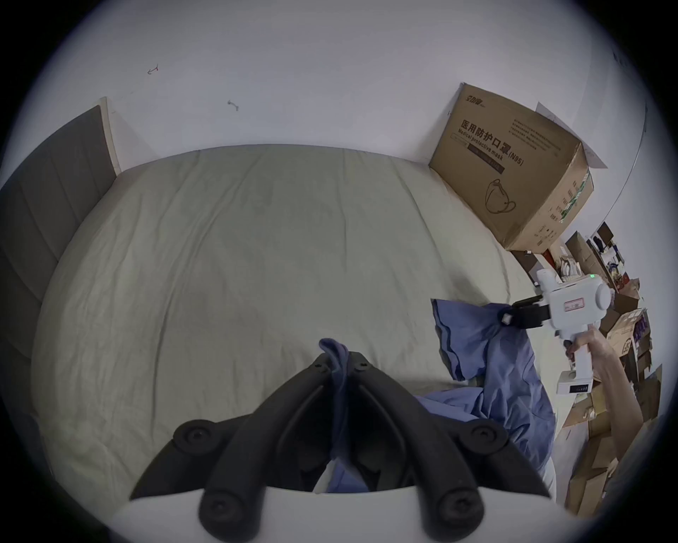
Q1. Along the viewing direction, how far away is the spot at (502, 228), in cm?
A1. 56.5

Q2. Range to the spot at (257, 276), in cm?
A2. 29.7

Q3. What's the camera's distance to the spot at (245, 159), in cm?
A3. 53.4

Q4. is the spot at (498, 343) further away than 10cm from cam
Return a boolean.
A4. True

